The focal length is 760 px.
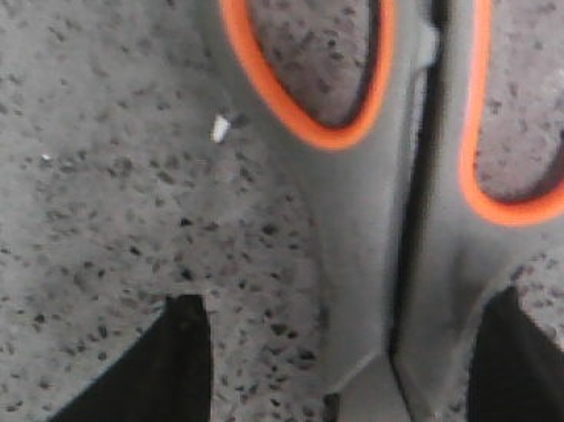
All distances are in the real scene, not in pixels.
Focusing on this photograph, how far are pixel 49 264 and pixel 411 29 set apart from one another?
0.088m

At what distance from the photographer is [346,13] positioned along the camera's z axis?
141 mm

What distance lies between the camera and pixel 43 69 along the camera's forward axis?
0.508 feet

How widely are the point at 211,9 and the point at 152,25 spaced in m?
0.016

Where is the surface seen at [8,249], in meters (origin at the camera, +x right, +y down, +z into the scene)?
(-0.056, 0.007, 0.163)

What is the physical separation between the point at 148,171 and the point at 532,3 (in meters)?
0.081

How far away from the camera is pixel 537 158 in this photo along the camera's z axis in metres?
0.138

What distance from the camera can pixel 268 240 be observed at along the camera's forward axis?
15.2 centimetres

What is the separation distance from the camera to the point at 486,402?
0.108 metres

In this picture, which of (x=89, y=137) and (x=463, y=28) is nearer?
(x=463, y=28)

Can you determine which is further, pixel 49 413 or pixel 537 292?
pixel 49 413

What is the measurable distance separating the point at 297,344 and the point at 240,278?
1.7cm

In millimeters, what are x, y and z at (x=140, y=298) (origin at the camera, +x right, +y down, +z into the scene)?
(-28, 17, 159)

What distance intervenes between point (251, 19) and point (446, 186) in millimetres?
50

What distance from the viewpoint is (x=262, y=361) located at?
0.513 ft

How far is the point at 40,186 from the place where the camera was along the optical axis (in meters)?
0.159

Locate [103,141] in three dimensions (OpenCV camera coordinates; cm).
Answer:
(-3.5, -1.4, 15.5)

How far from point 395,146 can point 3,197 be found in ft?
0.268

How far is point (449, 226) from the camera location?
0.133 meters

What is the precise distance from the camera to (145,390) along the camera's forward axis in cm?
8.8
